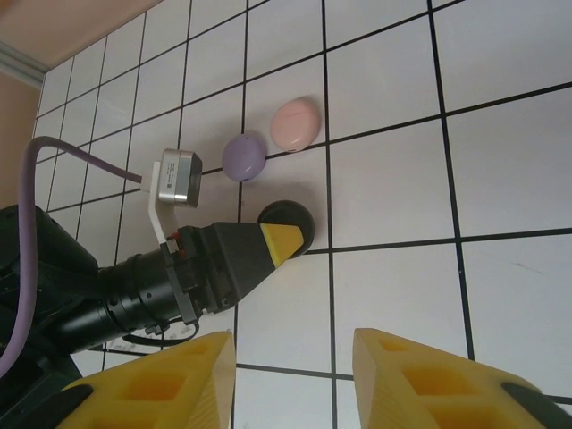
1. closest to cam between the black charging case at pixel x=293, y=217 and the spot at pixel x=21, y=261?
I'd say the spot at pixel x=21, y=261.
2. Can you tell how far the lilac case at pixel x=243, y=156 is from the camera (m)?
I'd say 0.350 m.
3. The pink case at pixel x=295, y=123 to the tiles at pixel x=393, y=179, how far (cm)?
About 10.4 cm apart.
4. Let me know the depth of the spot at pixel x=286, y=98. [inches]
Somewhere near 14.3 in.
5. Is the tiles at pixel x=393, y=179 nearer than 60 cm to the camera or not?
yep
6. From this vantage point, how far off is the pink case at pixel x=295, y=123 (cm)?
I'd estimate 32.7 cm.
